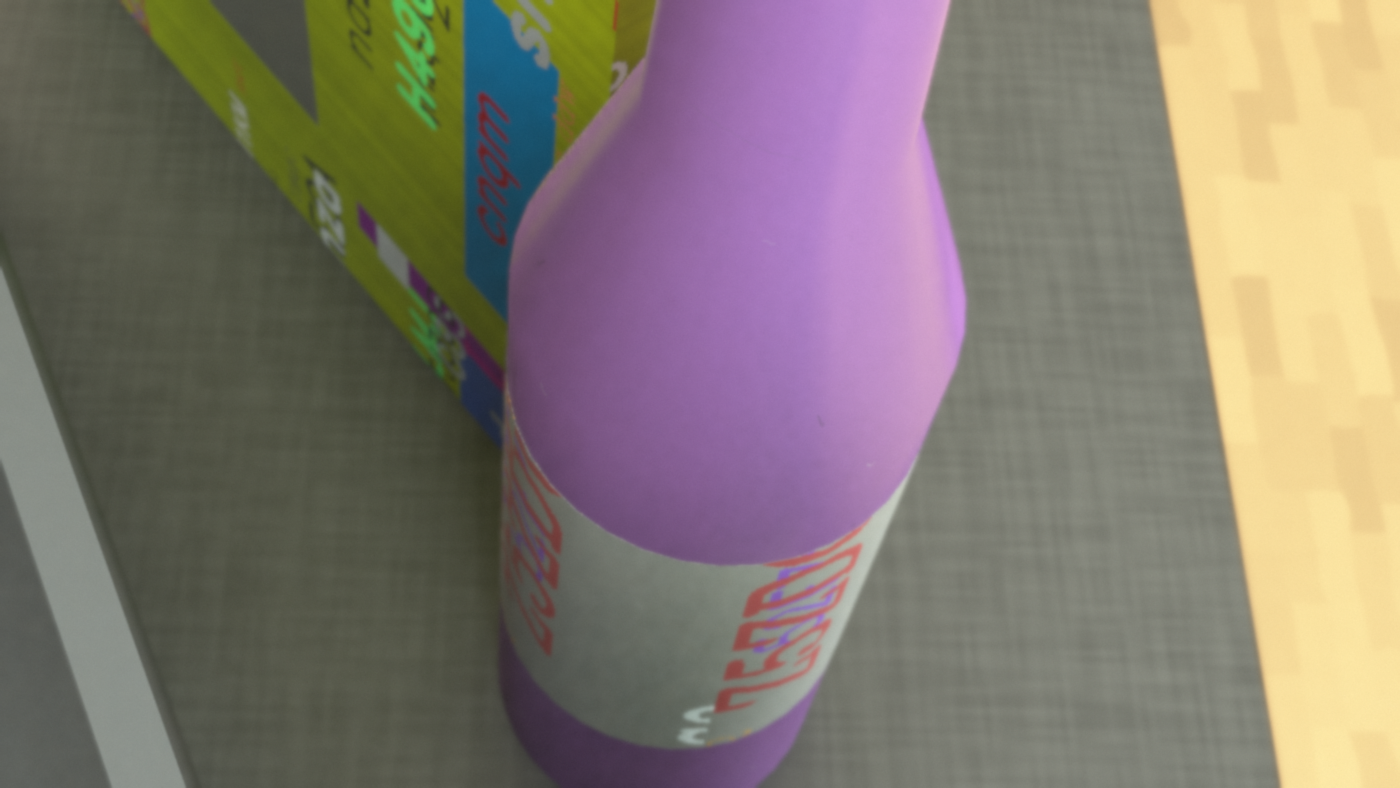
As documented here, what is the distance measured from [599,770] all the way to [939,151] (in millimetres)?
171

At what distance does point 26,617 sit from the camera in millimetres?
369

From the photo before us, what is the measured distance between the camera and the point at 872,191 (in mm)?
219

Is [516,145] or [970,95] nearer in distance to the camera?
[516,145]

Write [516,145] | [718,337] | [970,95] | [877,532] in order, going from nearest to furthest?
1. [718,337]
2. [877,532]
3. [516,145]
4. [970,95]

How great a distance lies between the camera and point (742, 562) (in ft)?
0.87

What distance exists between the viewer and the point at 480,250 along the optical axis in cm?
34.4

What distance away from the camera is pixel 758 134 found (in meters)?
0.21

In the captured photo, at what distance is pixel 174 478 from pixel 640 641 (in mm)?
136

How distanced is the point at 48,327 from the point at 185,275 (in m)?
0.03

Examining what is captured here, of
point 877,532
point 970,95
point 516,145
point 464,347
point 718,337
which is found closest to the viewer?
point 718,337

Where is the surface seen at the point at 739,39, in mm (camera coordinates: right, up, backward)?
(4, 35, -196)

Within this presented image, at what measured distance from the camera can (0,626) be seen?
36.7 cm

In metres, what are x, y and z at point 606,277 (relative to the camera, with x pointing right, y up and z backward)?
(-0.011, 0.014, -0.234)

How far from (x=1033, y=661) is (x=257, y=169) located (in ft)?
0.63

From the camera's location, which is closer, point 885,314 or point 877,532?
point 885,314

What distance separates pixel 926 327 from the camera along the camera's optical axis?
24.3 centimetres

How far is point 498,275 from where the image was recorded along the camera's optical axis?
0.34m

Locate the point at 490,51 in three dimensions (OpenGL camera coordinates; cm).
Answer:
(-3.1, 5.1, -29.4)

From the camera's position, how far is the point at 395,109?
1.113 feet

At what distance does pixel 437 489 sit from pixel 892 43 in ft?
0.71

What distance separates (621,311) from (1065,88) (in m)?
0.25

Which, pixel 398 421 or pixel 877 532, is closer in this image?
pixel 877 532
